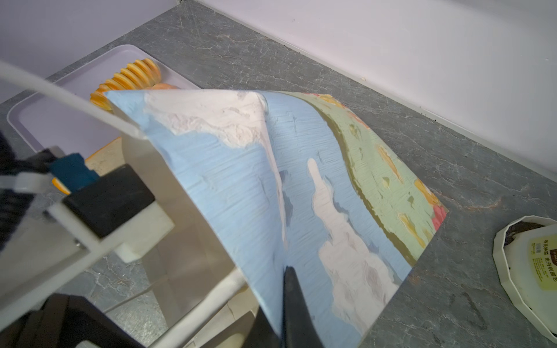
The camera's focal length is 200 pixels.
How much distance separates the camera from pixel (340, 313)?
10 centimeters

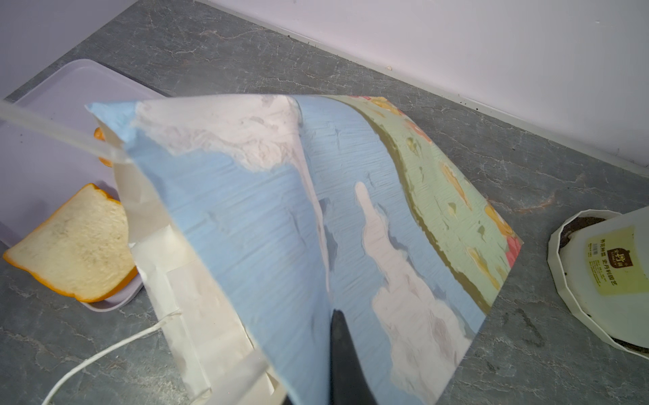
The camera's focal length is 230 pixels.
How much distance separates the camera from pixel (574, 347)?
27 centimeters

